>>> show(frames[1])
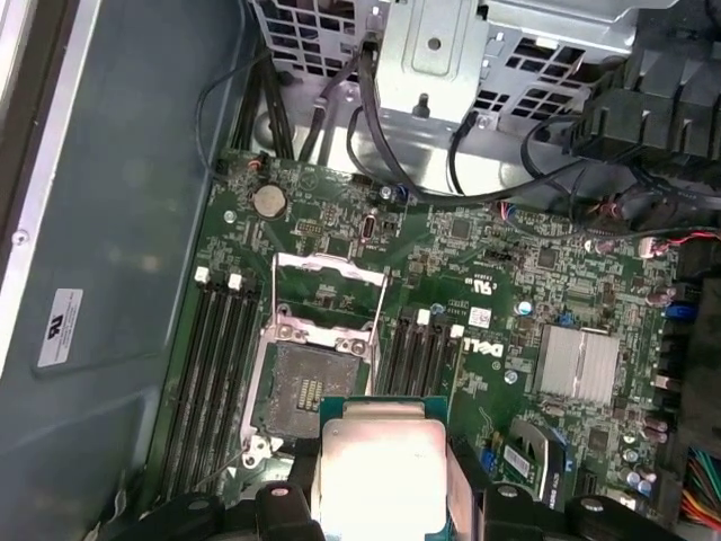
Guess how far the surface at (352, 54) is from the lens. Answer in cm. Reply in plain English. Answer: The distance between the lens and the surface at (352, 54) is 27 centimetres.
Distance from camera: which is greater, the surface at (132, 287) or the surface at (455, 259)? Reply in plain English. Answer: In this photo, of the surface at (132, 287) and the surface at (455, 259), the more distant one is the surface at (455, 259).
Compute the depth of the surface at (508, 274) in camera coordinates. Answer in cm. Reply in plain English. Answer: From the lens, the surface at (508, 274) is about 29 centimetres away.
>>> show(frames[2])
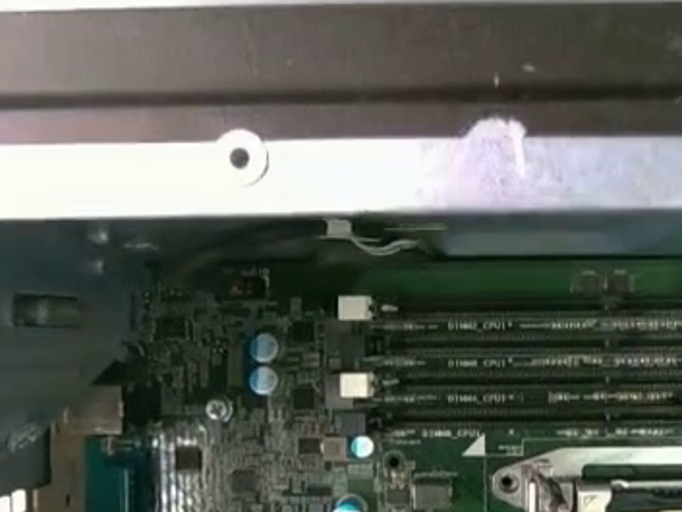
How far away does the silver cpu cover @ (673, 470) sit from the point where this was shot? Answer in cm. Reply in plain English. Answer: Judging by eye, the silver cpu cover @ (673, 470) is 20 centimetres from the camera.
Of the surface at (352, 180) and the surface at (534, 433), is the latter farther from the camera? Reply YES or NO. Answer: YES
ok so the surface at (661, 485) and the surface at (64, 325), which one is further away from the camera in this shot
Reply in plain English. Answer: For the surface at (661, 485) versus the surface at (64, 325), the deeper object is the surface at (661, 485).
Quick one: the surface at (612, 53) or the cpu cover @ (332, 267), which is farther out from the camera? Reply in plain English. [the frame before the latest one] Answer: When the cpu cover @ (332, 267) and the surface at (612, 53) are compared by camera distance, the farther is the cpu cover @ (332, 267).
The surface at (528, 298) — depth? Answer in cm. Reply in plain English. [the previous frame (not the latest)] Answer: Seen from the camera, the surface at (528, 298) lies at a depth of 28 centimetres.
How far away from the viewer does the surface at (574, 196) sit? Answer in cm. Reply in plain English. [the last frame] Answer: The surface at (574, 196) sits 7 centimetres from the camera.
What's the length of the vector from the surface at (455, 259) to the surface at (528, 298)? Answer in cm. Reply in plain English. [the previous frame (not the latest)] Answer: A string stretched from the surface at (455, 259) to the surface at (528, 298) would measure 5 centimetres.
